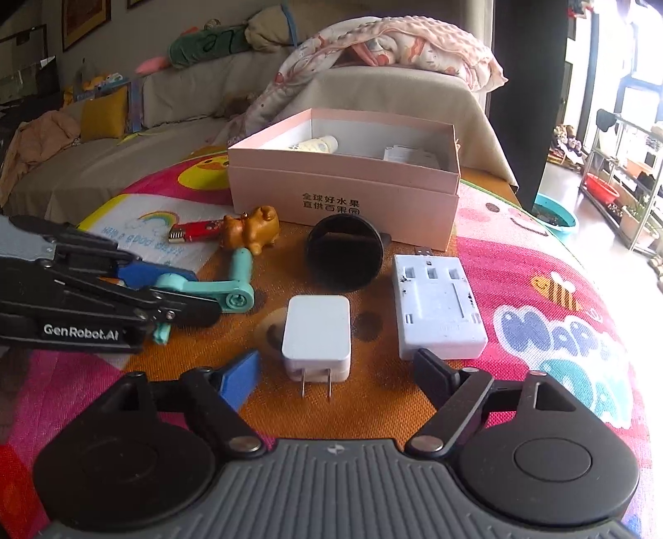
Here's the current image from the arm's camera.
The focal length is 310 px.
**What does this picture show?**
Black robotic grippers are positioned around a group of small household items on a brightly patterned cloth, with a sofa in the background.

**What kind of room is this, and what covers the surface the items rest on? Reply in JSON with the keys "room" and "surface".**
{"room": "living room", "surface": "colorful cloth with cartoon pictures"}

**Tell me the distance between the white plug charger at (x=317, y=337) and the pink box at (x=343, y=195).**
5 in

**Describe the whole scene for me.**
Several small items, including a white charger with two prongs, a brown animal figurine and a round black object, sit in front of an open pink box on a colorful cartoon-patterned cloth. Black gripper jaws reach in from the bottom, and another gripper marked "GenrobotAI" comes in from the left. Behind them is a sofa with cushions and bedding, and a bright area with a shelf rack is on the right.

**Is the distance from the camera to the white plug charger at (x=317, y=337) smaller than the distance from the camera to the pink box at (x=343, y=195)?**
Yes

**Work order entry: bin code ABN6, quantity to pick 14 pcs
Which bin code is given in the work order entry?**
The bin code in the work order entry is ABN6.

